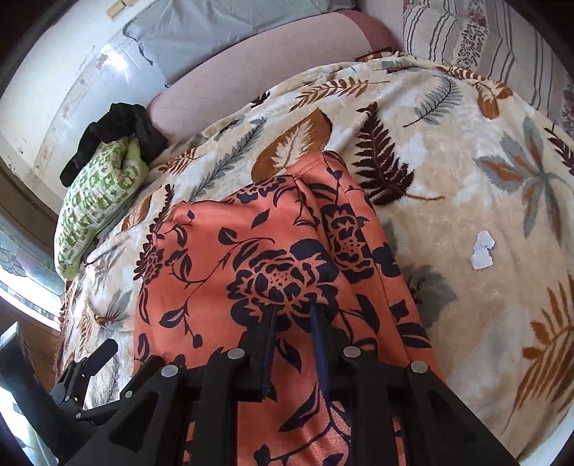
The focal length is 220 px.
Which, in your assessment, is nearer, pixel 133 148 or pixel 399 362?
pixel 399 362

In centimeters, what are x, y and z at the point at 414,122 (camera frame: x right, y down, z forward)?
(16.8, -17.5, 22.5)

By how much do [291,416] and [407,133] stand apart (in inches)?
12.00

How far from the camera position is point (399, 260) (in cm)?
15.6

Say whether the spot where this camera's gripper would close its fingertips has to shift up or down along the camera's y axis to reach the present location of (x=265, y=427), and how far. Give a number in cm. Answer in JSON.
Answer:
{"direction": "down", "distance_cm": 5.2}

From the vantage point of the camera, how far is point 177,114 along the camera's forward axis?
442 millimetres

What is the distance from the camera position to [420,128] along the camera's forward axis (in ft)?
0.705

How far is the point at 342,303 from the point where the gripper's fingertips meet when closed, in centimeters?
3.2

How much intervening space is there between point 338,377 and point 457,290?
118 mm

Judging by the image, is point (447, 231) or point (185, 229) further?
point (185, 229)

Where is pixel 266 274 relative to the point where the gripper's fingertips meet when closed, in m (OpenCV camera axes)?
(-0.017, -0.022, 0.012)

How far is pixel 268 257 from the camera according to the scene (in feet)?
0.491

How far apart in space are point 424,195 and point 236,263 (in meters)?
0.175

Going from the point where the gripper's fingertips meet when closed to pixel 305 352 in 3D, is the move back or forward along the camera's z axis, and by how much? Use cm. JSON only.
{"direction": "back", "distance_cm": 2.5}

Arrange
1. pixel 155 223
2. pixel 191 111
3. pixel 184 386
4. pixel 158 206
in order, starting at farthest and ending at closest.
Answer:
pixel 191 111, pixel 158 206, pixel 155 223, pixel 184 386

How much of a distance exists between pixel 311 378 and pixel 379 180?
18.9cm

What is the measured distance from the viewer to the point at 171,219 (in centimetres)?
23.7

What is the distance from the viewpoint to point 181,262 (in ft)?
0.614

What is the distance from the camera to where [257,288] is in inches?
5.45

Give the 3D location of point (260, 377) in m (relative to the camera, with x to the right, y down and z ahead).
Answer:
(-0.011, 0.044, 0.068)

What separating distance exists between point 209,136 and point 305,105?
0.869ft

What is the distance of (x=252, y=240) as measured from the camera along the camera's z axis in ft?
0.572

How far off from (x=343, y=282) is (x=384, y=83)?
39.6 centimetres

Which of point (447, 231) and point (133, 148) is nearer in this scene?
point (447, 231)

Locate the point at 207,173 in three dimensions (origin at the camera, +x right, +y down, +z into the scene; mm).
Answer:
(-152, -144, 363)

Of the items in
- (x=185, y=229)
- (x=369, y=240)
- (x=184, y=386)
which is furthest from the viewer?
(x=185, y=229)

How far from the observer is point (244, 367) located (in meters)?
0.071
